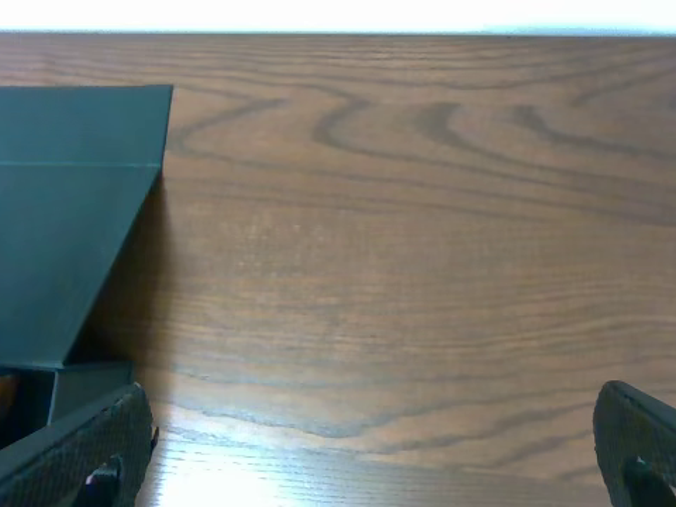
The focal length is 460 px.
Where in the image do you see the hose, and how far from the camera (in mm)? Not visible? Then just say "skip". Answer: skip
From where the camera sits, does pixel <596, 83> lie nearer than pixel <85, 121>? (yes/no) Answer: Yes
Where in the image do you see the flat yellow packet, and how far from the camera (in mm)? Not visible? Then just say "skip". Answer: skip
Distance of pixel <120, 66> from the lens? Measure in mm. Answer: 436 mm
